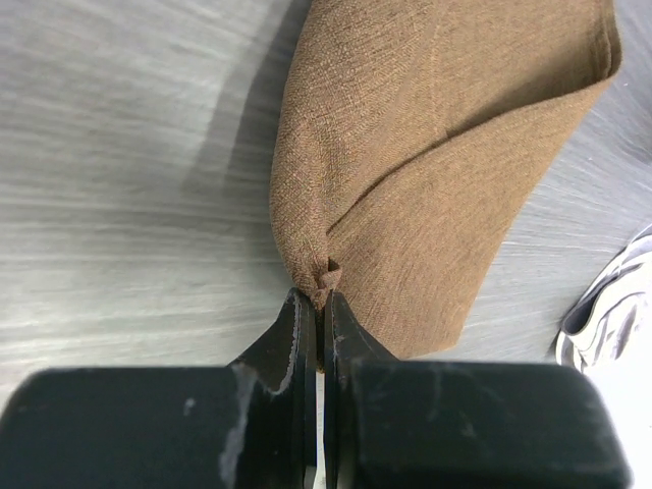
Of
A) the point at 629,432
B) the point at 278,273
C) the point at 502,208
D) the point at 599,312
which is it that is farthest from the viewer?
the point at 629,432

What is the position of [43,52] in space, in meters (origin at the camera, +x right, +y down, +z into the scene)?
(-0.078, -0.054, 0.109)

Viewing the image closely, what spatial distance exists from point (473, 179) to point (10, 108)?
22.5 cm

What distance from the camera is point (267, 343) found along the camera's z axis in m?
0.09

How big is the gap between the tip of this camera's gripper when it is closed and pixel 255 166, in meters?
0.06

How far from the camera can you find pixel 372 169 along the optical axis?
19.6cm

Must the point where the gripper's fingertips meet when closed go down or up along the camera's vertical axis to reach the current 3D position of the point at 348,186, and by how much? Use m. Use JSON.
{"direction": "up", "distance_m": 0.046}

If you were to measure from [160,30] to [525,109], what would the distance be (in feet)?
0.70

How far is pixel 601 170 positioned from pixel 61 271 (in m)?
0.45

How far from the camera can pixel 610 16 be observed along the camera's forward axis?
0.27 metres

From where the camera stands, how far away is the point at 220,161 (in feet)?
0.51

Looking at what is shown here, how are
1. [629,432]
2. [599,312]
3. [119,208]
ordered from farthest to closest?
[629,432]
[599,312]
[119,208]

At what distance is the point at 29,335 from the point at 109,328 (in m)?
0.03

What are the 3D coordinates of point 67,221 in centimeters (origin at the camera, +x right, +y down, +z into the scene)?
(-8.6, -0.8, 13.2)

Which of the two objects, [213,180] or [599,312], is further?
[599,312]

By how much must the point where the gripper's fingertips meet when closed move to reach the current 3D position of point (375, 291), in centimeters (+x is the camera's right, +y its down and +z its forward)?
(3.0, 0.7, 7.6)

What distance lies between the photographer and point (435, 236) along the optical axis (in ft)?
0.81

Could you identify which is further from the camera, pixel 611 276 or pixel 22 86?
pixel 611 276

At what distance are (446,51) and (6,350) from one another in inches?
8.80

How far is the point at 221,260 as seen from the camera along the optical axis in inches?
6.87

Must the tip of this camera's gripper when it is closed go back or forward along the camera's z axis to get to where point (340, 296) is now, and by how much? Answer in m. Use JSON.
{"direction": "back", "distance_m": 0.021}

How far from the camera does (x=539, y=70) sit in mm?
248

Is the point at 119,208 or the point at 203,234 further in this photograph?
the point at 203,234

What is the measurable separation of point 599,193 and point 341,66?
37.9 cm

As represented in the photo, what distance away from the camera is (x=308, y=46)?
0.15m

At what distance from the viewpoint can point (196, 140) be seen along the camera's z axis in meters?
0.14

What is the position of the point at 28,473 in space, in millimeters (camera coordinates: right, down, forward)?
(-22, 16, 29)
